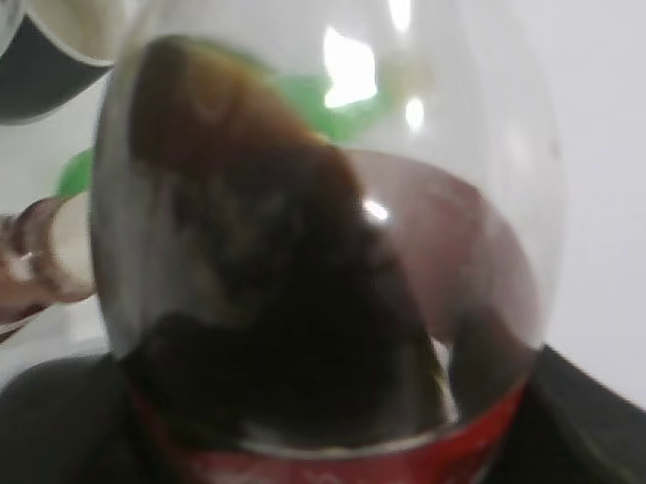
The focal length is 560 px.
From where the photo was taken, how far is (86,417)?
0.077 m

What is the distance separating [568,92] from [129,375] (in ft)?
1.370

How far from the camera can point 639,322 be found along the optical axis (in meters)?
0.436

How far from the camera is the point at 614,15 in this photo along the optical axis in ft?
1.370

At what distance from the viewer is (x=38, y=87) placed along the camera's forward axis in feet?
1.002

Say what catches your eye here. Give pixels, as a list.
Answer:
- cola bottle (324, 253)

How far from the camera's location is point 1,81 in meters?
0.295

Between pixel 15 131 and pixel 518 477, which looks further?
pixel 15 131

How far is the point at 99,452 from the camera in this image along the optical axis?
7.2 centimetres

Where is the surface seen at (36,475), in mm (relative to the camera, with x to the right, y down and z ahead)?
(-31, 25, 64)

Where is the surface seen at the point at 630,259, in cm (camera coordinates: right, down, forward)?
(23.6, 1.3, 43.1)

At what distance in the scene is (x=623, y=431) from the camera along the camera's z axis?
0.232 feet

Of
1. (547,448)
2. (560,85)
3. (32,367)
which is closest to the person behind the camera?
(547,448)

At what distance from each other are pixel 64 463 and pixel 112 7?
334 mm

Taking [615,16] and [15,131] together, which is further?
[615,16]

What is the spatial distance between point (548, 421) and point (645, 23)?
44.8cm

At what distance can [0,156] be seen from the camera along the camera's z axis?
1.096 ft

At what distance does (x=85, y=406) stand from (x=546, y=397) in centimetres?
6.4
